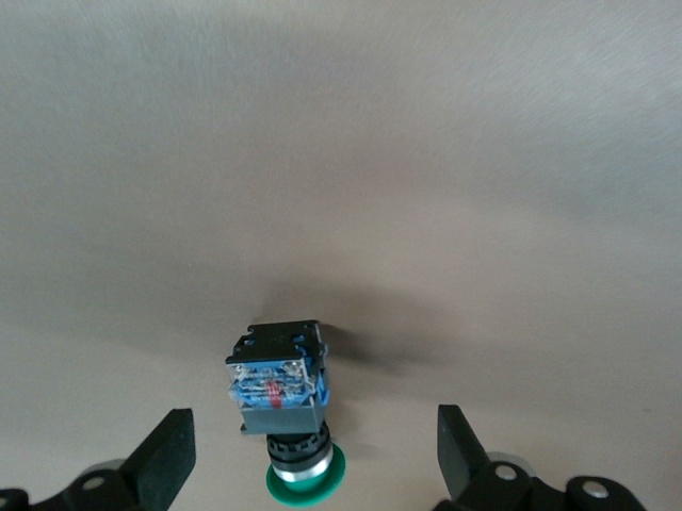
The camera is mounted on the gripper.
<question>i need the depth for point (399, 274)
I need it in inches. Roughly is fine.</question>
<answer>About 7 in from the camera.</answer>
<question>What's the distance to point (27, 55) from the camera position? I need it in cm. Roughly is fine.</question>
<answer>About 15 cm.</answer>
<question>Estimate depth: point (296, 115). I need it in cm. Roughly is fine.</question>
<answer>Roughly 15 cm from the viewpoint.</answer>
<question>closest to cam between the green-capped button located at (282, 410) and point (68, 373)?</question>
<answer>Closer: the green-capped button located at (282, 410)</answer>
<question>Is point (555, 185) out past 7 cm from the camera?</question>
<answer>Yes.</answer>
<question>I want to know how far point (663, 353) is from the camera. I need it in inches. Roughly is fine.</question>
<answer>Roughly 7 in from the viewpoint.</answer>
